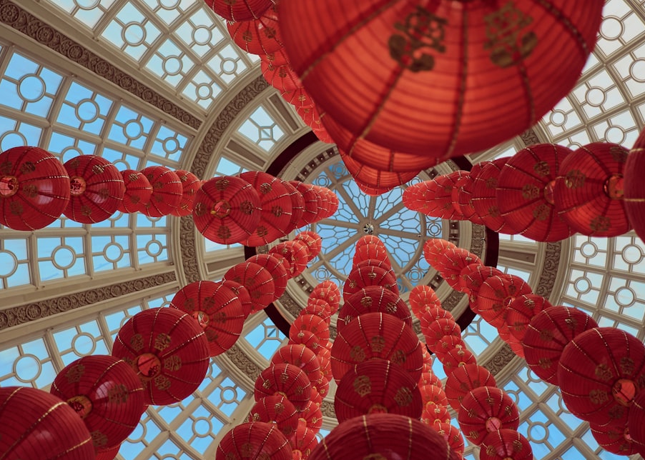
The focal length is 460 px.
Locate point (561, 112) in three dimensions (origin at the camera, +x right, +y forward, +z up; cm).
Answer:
(742, 1408, 365)

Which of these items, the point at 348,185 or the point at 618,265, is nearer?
the point at 618,265

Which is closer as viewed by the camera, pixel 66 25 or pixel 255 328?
pixel 66 25

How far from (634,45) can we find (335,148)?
997 cm

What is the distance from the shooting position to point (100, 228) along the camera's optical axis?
47.0ft

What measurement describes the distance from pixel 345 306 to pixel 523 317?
2.89 meters

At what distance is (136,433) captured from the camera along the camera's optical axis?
14936 millimetres

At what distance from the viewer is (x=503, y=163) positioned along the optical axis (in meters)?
6.60

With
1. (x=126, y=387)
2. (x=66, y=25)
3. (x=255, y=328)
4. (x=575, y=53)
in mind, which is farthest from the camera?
(x=255, y=328)

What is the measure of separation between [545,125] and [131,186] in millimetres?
12385

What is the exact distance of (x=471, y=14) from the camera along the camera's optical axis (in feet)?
7.71

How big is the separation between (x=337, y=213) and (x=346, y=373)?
13.5 metres

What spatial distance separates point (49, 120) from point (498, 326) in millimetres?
12068

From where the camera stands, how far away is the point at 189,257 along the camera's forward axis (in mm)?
16213

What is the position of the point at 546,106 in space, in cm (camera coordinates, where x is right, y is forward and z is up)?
(128, 259, 71)

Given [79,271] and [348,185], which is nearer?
[79,271]

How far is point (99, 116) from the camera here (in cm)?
1331

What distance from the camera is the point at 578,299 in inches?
606

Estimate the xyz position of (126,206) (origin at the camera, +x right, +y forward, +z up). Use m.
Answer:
(-3.29, 7.85, 0.39)

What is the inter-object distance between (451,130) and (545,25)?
72 centimetres

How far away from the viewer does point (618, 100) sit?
12.8 meters

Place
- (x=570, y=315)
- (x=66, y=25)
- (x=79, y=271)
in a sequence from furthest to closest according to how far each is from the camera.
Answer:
1. (x=79, y=271)
2. (x=66, y=25)
3. (x=570, y=315)

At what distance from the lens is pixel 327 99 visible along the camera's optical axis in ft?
8.85
